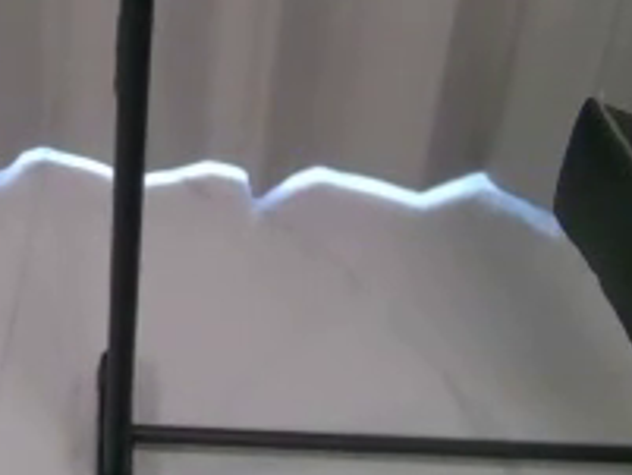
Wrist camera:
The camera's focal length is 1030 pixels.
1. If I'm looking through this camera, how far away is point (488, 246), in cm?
150.4
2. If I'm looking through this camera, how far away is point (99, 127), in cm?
148.0
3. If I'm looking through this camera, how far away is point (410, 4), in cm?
144.5
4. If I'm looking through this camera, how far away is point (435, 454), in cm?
114.7
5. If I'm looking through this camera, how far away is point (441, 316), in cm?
135.9
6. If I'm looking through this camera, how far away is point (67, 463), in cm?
103.6
